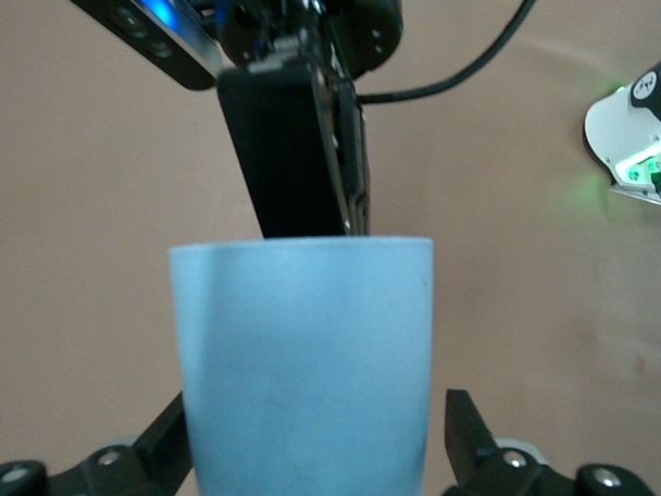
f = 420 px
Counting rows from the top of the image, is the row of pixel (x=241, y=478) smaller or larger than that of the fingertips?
The row number is larger for pixel (x=241, y=478).
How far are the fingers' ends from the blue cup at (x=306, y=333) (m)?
0.082 m away.
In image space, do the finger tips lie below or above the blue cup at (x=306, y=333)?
In the image, the finger tips are below the blue cup at (x=306, y=333).
